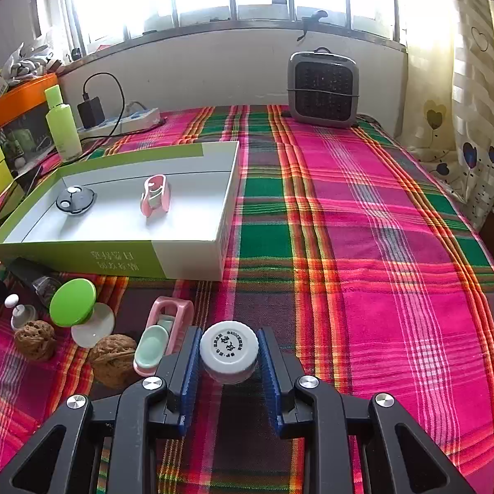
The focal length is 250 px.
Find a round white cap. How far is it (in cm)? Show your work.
Location: (229, 351)
Opposite edges: (229, 320), (229, 384)
Apparent size = 384 - 320 = 64 px
Physical size ≈ 3.0 cm
Depth = focal length × physical size / apparent size = 250 × 3.0 / 64 = 11.7 cm
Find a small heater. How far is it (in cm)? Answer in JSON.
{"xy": [324, 87], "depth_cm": 30.2}
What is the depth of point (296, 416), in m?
0.068
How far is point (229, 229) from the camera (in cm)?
18.4
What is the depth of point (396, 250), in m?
0.165
